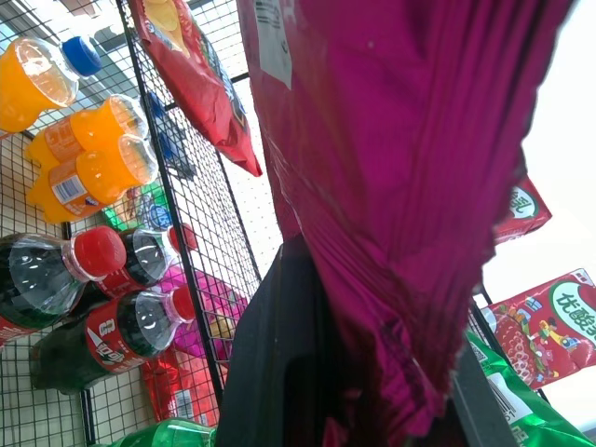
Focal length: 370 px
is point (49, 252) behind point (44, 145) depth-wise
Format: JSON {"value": false}
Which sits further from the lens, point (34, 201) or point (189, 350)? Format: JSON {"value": "point (189, 350)"}
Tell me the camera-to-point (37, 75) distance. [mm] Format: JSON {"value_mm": 318}
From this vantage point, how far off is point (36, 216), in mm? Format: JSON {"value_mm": 395}
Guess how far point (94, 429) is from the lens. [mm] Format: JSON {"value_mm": 362}
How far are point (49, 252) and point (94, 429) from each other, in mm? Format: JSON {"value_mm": 225}
